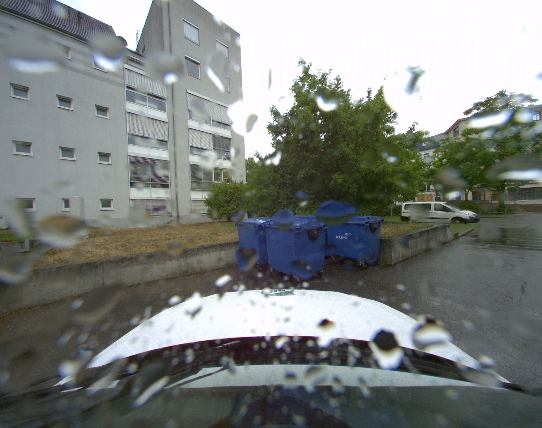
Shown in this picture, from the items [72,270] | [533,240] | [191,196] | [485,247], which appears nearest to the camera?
[72,270]

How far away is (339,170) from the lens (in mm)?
9240

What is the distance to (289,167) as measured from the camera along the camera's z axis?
33.3 ft

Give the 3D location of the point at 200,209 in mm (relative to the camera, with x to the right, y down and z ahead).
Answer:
(-6585, -320, 18013)

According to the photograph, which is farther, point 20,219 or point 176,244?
point 20,219

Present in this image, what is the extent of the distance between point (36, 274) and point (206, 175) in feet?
51.6

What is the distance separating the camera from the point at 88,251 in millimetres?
5298

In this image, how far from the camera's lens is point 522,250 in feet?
21.5

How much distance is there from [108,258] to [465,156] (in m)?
38.5

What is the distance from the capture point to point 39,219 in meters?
11.5

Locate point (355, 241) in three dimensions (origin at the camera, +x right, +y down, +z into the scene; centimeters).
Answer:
(200, 70, 500)

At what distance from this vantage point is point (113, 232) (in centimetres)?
994

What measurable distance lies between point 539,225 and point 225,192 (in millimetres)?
20414

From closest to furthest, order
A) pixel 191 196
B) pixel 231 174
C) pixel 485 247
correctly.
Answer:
pixel 485 247, pixel 191 196, pixel 231 174

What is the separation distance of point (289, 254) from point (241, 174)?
59.5ft

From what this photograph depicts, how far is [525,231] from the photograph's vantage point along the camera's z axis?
1068cm

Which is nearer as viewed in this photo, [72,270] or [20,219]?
[72,270]

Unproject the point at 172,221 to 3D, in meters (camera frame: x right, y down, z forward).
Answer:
(-7.79, 0.64, 15.39)

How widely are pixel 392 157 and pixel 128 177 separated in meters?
16.4

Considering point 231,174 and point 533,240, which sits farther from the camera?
point 231,174

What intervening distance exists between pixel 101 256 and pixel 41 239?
619cm

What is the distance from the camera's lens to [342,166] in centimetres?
908

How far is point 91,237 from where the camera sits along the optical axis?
338 inches
